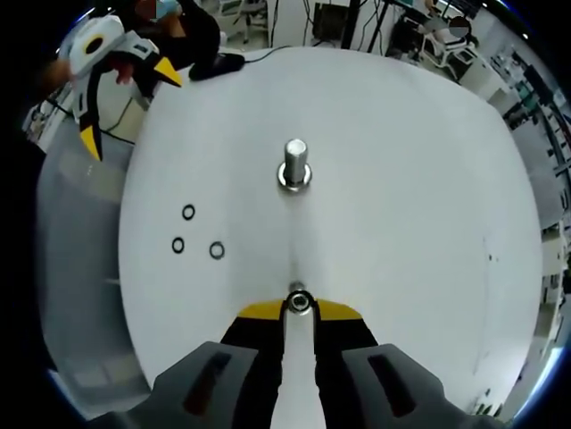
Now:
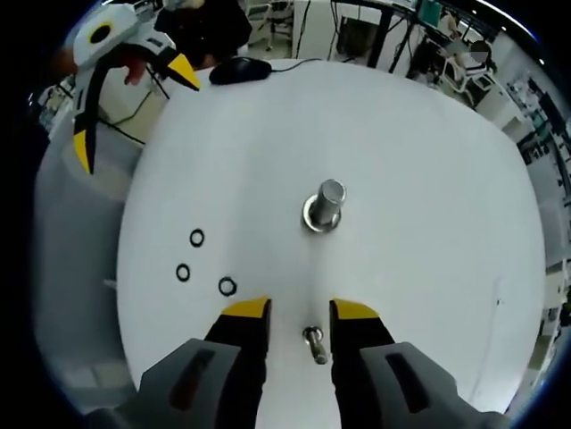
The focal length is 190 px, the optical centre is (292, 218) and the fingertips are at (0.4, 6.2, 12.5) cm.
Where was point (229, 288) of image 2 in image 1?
[218, 251]
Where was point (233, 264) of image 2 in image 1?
[221, 230]
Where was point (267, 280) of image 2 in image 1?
[253, 241]
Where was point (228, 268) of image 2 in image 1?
[218, 234]
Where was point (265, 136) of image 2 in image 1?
[242, 118]
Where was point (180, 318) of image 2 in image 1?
[178, 289]
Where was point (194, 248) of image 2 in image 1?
[186, 222]
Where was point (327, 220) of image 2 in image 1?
[300, 178]
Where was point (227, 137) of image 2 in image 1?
[209, 123]
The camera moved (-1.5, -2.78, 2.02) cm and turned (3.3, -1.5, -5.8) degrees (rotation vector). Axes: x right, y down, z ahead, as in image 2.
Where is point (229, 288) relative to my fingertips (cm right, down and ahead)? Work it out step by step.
Match in image 1: (218, 251)
Lens distortion: too large to triangulate
Depth ≈ 16.5 cm
Right of the camera ≈ -6.1 cm
Down from the camera ≈ 6.7 cm
Offset = (right, down, depth) - fingertips = (-6.1, 6.7, 16.5) - (0.4, 6.2, 12.5) = (-6.5, 0.5, 4.0) cm
Would the fingertips close on that exact spot? no
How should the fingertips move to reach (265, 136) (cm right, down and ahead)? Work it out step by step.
Match in image 1: (242, 118)
Lens distortion: too large to triangulate
Depth ≈ 21.7 cm
Right of the camera ≈ -3.4 cm
Down from the camera ≈ -10.1 cm
Offset = (right, down, depth) - fingertips = (-3.4, -10.1, 21.7) - (0.4, 6.2, 12.5) = (-3.8, -16.3, 9.2) cm
Would the fingertips close on that exact spot? no
